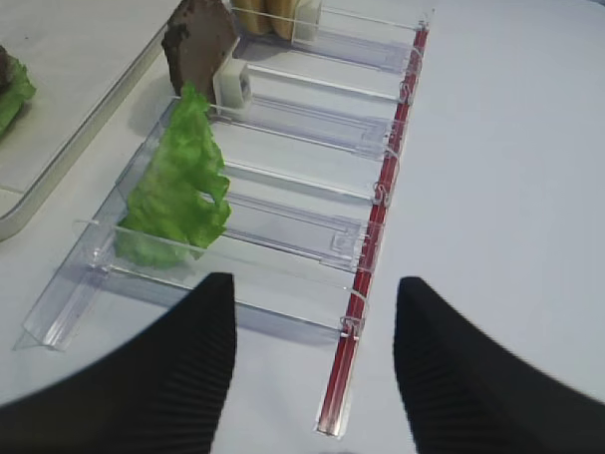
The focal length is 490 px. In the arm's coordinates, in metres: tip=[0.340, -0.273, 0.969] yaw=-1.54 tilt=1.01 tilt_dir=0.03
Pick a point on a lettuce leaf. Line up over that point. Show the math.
Lettuce leaf: at (180, 180)
Spot straight below the gripper: (318, 437)
Offset right in the image ~ -0.079 m
Offset up in the image ~ 0.123 m
Image right, in the arm's axes = (cos(yaw), sin(yaw)) = (cos(-1.54), sin(-1.54)) = (0.031, -1.000)
Image up, in the arm's axes = (-sin(yaw), cos(yaw)) = (1.000, 0.031)
Move = offset right * image right + offset up * image up = -0.079 * (0.031, -1.000) + 0.123 * (1.000, 0.031) = (0.121, 0.083) m
New position = tip + move = (0.340, -0.273) + (0.121, 0.083) = (0.461, -0.190) m
Length of the move = sqrt(0.121**2 + 0.083**2) = 0.147 m
Lined up before moving (within 0.02 m)? 0.147 >= 0.02, so no
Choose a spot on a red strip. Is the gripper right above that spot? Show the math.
Red strip: at (384, 189)
Spot straight below the gripper: (318, 437)
Offset right in the image ~ 0.050 m
Offset up in the image ~ 0.173 m
Image right, in the arm's axes = (cos(yaw), sin(yaw)) = (cos(-1.54), sin(-1.54)) = (0.031, -1.000)
Image up, in the arm's axes = (-sin(yaw), cos(yaw)) = (1.000, 0.031)
Move = offset right * image right + offset up * image up = 0.050 * (0.031, -1.000) + 0.173 * (1.000, 0.031) = (0.175, -0.045) m
New position = tip + move = (0.340, -0.273) + (0.175, -0.045) = (0.515, -0.318) m
Length of the move = sqrt(0.175**2 + (-0.045)**2) = 0.181 m
Lined up (within 0.02 m)? 0.181 >= 0.02, so no
